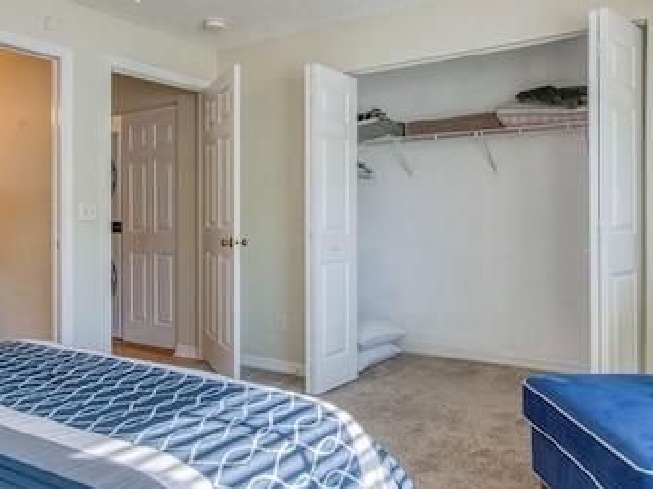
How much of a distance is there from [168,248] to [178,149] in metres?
0.82

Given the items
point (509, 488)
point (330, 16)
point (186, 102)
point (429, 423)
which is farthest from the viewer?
point (186, 102)

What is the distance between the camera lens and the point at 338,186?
12.3ft

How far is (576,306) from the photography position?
4.01m

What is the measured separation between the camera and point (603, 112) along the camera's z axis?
2.57 m

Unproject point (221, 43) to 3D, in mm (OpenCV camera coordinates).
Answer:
(-811, -1556, 4277)

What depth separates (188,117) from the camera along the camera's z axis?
4562 millimetres

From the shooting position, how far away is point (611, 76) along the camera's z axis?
2605 millimetres

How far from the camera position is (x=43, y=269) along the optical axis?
3.99m

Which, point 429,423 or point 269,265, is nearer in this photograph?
point 429,423

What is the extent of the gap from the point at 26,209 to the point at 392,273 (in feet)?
9.34

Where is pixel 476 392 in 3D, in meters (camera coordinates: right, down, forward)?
(0.94, 0.91, 3.65)

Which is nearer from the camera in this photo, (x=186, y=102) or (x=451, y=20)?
(x=451, y=20)

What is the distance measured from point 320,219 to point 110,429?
248 cm

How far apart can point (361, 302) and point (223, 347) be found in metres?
1.51

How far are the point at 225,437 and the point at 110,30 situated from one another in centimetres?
327

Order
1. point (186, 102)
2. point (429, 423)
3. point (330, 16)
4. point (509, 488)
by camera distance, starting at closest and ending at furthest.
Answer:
1. point (509, 488)
2. point (429, 423)
3. point (330, 16)
4. point (186, 102)

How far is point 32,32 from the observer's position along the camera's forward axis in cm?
322

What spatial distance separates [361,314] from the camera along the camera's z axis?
4769 millimetres

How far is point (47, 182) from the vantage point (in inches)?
155

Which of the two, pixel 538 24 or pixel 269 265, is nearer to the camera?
pixel 538 24

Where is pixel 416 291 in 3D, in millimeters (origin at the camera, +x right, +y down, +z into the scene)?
(732, 365, 4704)

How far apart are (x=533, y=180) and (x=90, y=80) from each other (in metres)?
3.11
